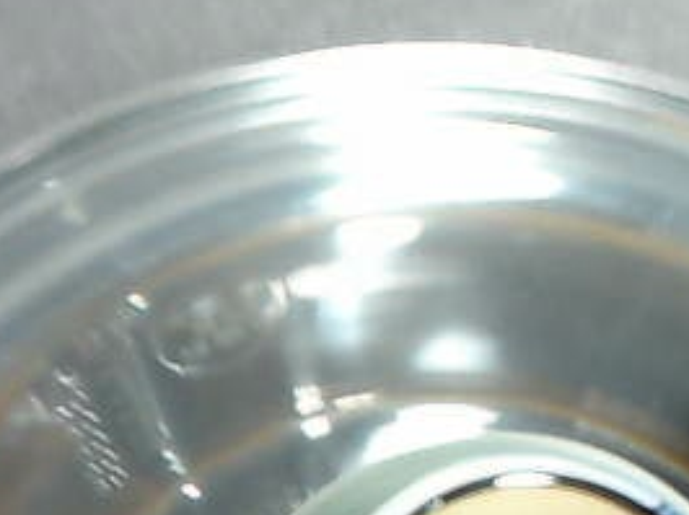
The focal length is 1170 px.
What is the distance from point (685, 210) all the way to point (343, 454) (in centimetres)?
8.3

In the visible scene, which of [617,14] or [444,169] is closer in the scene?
[444,169]

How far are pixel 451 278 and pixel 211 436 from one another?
0.186ft

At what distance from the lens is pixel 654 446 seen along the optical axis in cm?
23.0

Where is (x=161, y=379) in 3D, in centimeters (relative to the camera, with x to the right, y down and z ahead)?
(-3.4, 2.3, 22.7)

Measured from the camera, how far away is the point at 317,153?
223mm

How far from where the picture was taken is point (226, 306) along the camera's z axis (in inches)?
8.90

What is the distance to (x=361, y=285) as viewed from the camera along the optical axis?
9.00 inches

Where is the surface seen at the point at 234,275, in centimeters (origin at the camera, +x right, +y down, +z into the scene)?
(-2.0, 0.4, 22.5)

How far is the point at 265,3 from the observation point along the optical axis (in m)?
0.417

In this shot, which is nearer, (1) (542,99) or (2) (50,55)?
(1) (542,99)

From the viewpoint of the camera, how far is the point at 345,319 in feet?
0.757

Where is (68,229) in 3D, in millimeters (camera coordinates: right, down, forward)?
(-47, -4, 215)

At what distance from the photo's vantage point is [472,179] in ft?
0.731

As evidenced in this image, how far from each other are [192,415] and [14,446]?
0.108 feet

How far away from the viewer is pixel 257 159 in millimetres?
222

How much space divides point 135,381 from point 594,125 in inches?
3.85

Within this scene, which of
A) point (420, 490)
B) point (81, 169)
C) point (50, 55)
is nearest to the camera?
point (420, 490)

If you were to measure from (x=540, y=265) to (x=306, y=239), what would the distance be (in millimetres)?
44

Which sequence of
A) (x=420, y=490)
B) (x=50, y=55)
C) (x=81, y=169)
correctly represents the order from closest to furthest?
(x=420, y=490) → (x=81, y=169) → (x=50, y=55)

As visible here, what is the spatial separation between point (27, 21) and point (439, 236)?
23.3 centimetres

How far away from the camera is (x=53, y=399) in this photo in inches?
8.57

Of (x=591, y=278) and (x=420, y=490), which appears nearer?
(x=420, y=490)
